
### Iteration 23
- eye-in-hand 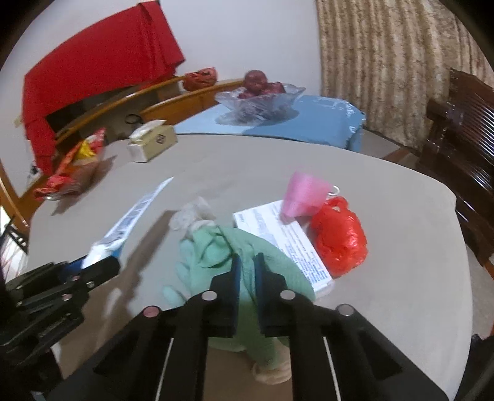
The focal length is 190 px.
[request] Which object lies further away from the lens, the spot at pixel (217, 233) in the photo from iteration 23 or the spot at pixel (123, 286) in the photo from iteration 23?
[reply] the spot at pixel (123, 286) in the photo from iteration 23

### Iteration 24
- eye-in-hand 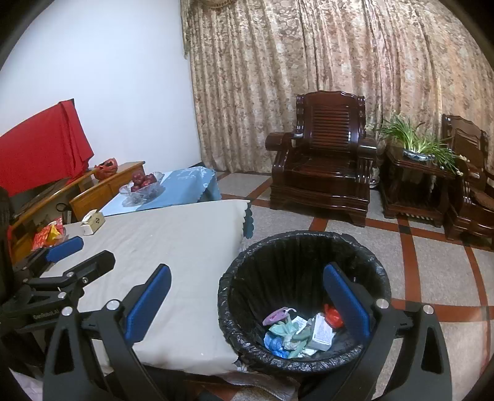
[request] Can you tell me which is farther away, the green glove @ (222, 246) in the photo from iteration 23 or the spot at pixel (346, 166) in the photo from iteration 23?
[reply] the spot at pixel (346, 166) in the photo from iteration 23
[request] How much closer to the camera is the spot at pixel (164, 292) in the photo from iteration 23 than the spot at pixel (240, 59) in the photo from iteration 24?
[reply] 162.4 centimeters
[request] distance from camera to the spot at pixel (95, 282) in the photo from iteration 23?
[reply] about 10.3 centimeters
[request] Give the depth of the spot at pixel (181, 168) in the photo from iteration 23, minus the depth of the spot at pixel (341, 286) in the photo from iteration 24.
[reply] 26.5 centimeters
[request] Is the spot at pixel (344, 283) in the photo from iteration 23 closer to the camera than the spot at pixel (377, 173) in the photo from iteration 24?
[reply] yes
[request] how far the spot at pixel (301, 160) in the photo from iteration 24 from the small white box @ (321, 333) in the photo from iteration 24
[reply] about 147.2 centimeters
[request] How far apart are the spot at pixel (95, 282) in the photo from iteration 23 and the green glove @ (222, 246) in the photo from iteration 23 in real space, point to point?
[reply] about 10.8 centimeters
